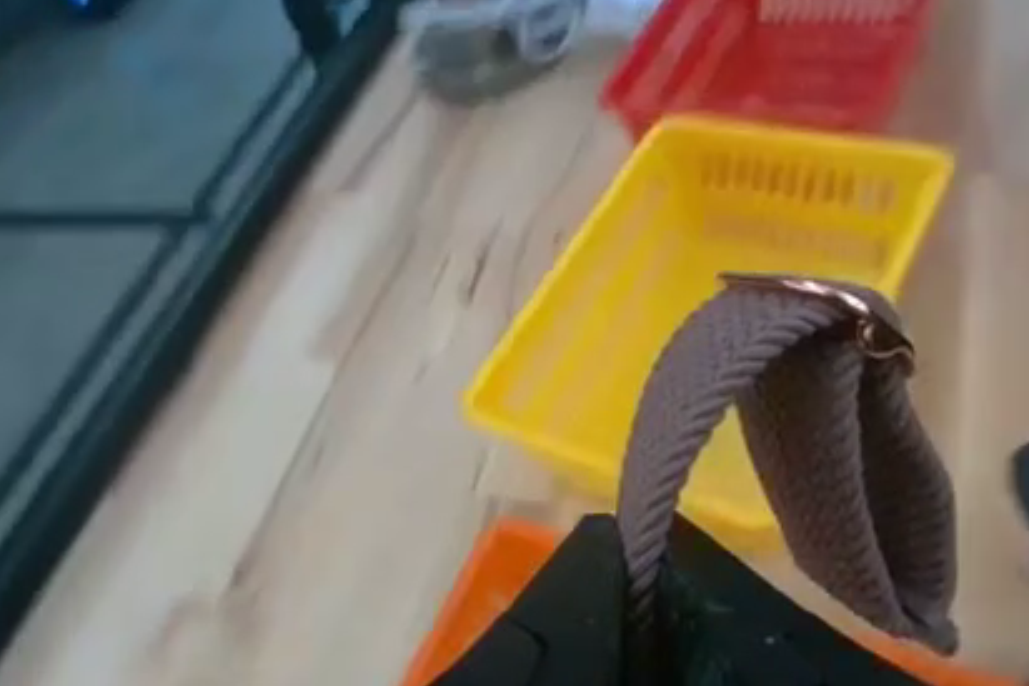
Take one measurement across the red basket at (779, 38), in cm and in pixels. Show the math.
Real span ≈ 11.7 cm
Edges: (634, 43), (917, 43)
Span in the image = 917 - 634 = 283 px
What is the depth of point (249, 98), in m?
2.495
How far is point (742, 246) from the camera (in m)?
0.328
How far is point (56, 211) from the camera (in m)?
2.441
